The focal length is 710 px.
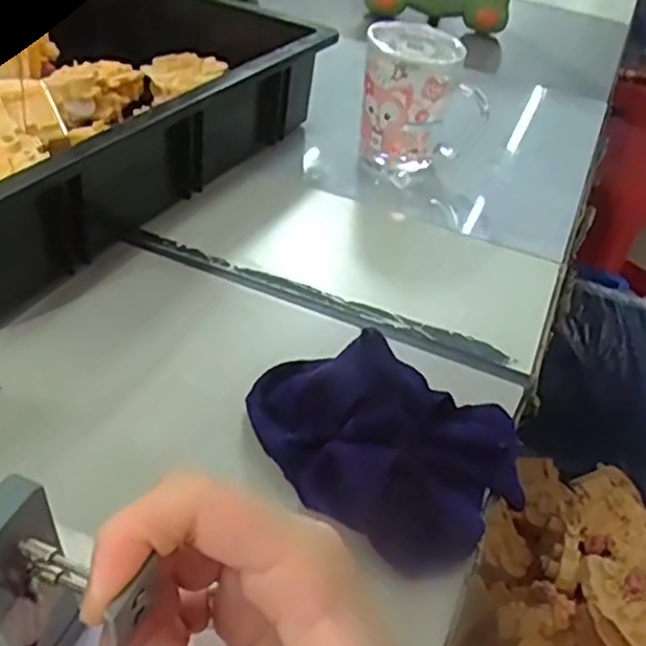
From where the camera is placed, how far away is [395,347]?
0.477 m

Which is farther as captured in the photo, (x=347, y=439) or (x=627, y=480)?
(x=627, y=480)

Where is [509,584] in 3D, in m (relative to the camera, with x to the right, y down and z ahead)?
(0.179, 0.252, 0.680)

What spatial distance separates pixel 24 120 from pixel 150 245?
0.124m

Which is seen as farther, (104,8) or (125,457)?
(104,8)

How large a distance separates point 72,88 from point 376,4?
54.0 centimetres

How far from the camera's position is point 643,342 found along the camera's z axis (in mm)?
753

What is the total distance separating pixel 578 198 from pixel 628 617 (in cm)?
37.5

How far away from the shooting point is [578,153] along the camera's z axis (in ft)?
2.455

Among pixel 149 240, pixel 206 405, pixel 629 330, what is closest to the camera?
pixel 206 405

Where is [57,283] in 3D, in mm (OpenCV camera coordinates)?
(-179, -27, 477)

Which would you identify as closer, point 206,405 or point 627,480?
point 206,405

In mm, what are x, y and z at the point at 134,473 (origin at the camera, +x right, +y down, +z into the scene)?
(-102, 82, 385)

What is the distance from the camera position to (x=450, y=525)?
1.116 ft

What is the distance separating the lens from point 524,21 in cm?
100.4

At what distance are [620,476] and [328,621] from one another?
28.33 inches

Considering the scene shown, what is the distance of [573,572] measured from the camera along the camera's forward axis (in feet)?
2.184

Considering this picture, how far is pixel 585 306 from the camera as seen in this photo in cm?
77.4

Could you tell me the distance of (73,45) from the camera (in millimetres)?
784

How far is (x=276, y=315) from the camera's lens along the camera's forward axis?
0.474m

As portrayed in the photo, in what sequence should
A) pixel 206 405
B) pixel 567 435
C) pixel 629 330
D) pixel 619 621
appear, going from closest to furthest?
1. pixel 206 405
2. pixel 619 621
3. pixel 629 330
4. pixel 567 435

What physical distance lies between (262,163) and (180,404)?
327mm

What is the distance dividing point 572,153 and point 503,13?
0.362 m
